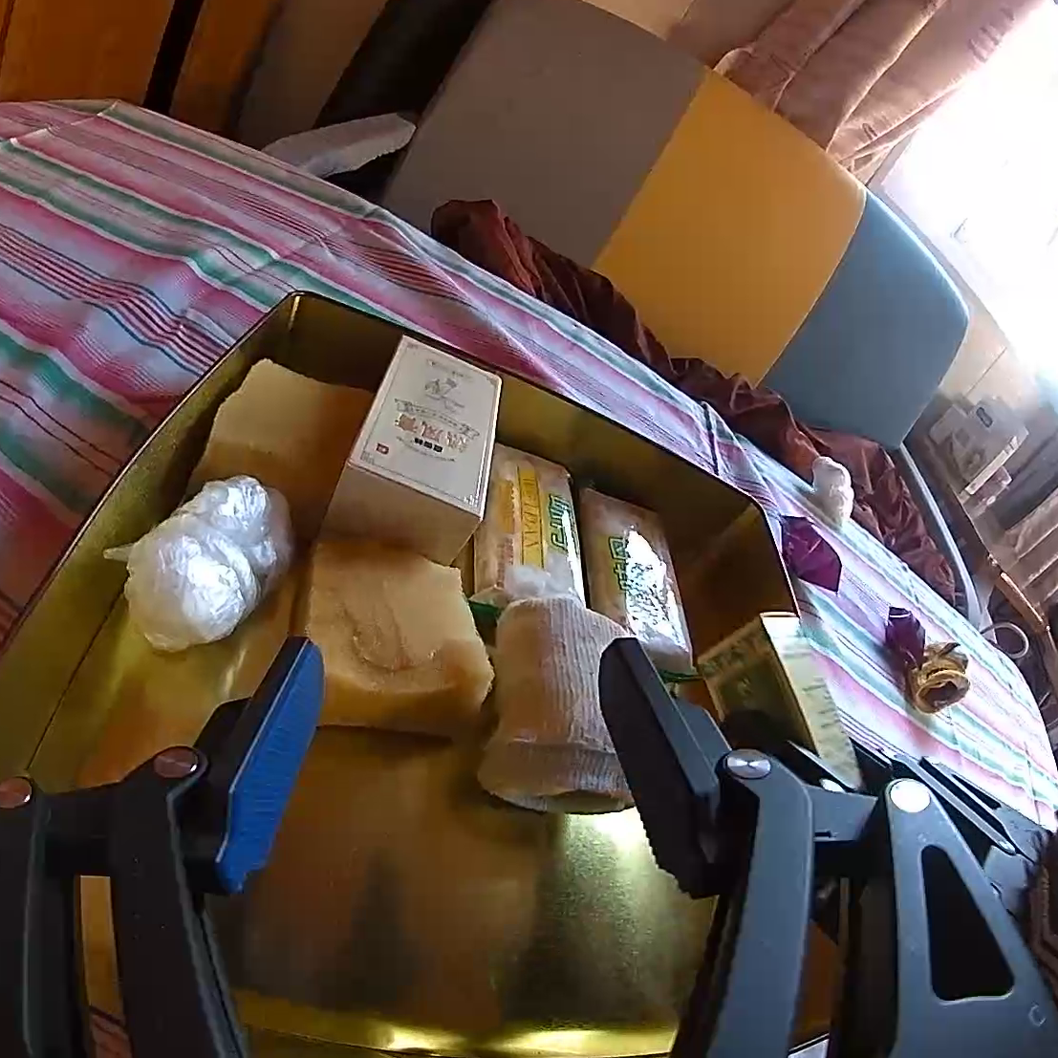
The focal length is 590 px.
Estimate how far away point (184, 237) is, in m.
0.332
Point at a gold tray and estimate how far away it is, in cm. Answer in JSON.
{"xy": [417, 912], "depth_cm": 14.6}
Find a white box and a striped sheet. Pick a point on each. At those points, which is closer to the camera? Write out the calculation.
White box: at (412, 485), depth ~ 19.8 cm
Striped sheet: at (93, 291), depth ~ 26.3 cm
Comparison: 19.8 < 26.3
Closer: white box
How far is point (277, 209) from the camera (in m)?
0.408
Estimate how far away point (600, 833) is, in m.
0.190
